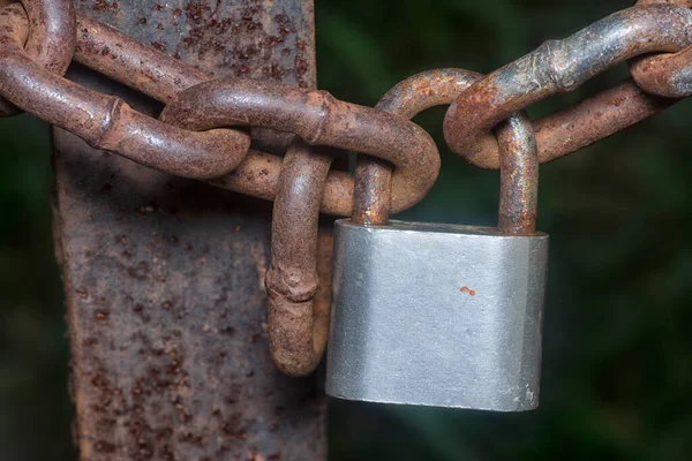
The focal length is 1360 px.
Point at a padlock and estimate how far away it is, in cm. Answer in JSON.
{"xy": [444, 301], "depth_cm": 27.3}
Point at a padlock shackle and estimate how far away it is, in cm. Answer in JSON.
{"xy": [506, 135], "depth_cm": 26.8}
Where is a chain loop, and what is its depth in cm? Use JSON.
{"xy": [316, 126], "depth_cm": 25.3}
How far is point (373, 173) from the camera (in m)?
0.269
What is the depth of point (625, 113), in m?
0.265
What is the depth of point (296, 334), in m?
0.274
